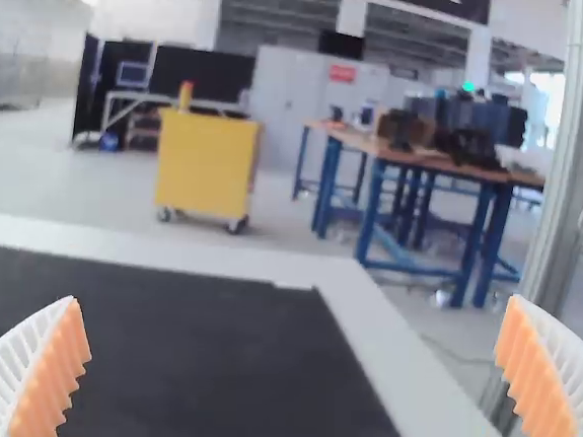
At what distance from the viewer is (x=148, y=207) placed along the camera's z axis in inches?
184.66

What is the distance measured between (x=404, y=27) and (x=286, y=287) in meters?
7.322

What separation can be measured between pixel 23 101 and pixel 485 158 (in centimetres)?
726.5

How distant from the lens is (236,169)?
4332mm

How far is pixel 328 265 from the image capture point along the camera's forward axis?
1.141 metres

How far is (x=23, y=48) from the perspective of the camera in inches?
293.04

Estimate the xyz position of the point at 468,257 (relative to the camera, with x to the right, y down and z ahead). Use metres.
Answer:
(1.043, 0.224, 3.142)

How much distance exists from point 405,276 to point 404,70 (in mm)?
4823

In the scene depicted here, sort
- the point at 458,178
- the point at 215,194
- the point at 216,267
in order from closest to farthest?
the point at 216,267, the point at 458,178, the point at 215,194

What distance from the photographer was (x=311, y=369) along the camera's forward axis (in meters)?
0.659

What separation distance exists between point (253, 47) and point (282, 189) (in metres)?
2.570

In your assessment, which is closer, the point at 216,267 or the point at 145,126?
the point at 216,267

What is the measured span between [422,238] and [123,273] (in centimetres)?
372.7

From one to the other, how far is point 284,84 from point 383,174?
487.6 centimetres

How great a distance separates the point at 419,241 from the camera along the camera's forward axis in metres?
4.303

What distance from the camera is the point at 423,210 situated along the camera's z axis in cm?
420.1

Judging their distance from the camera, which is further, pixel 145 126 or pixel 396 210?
pixel 145 126

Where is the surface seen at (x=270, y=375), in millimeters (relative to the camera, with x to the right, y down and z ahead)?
(-24, 181, 625)

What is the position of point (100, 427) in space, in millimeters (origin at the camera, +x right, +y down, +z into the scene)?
(-175, 191, 453)

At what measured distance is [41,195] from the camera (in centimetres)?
441.4

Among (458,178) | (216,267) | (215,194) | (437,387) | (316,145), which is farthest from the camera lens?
(316,145)

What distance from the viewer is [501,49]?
7284 mm
